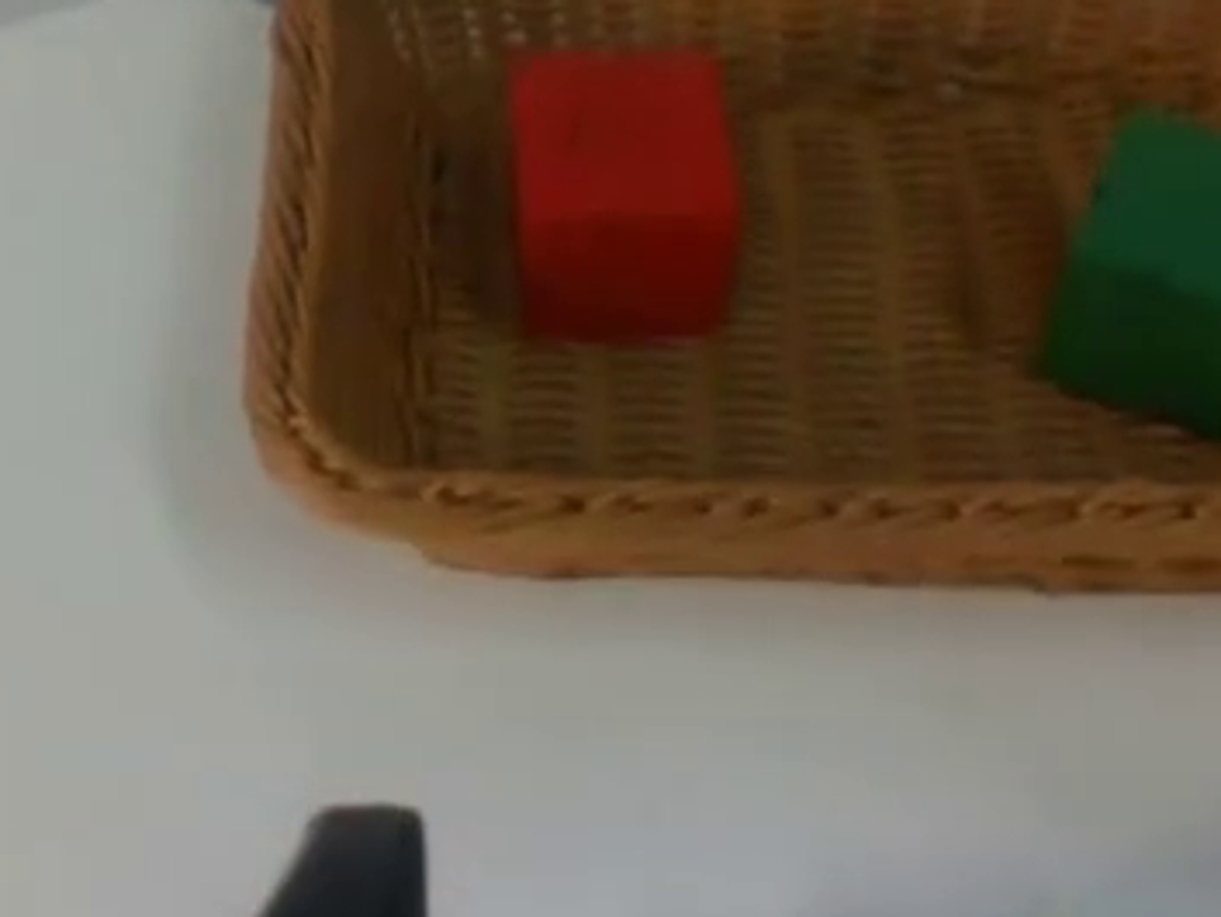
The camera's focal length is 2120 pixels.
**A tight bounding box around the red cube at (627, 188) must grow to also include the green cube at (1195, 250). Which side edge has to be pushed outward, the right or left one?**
right

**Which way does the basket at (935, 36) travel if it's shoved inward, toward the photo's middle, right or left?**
left

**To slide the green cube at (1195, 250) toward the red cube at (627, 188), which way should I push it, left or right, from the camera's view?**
left

